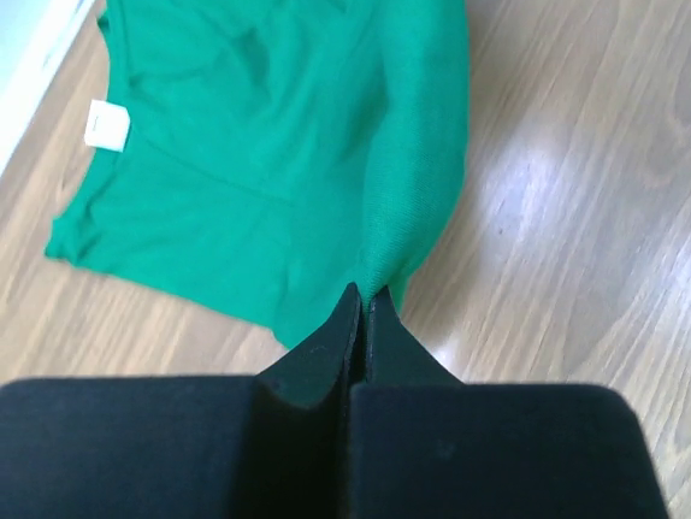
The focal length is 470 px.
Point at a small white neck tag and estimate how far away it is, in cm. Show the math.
Pixel: (108, 122)
Endpoints: (103, 147), (112, 103)
Size in pixels = sqrt((112 - 103)^2 + (147 - 103)^2) = 45 px
Physical size ≈ 3.6 cm
Distance = focal length * physical size / size in pixels = 470 * 3.6 / 45 = 37.6 cm
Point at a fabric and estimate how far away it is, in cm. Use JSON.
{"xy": [287, 170], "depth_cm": 31.6}
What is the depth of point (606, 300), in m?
0.27
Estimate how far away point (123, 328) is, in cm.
33.7
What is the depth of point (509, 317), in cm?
27.6
